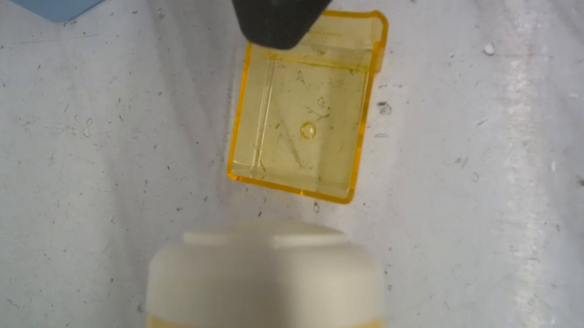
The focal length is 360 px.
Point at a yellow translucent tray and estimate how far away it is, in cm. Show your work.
Location: (300, 125)
Endpoints: (241, 82), (367, 109)
Apparent size = sqrt((367 - 241)^2 + (109 - 82)^2) = 129 px
True size: about 5.2 cm
Depth = focal length * true size / apparent size = 360 * 5.2 / 129 = 14.5 cm
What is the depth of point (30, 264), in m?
0.171
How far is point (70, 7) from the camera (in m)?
0.173
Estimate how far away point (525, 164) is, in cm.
12.7
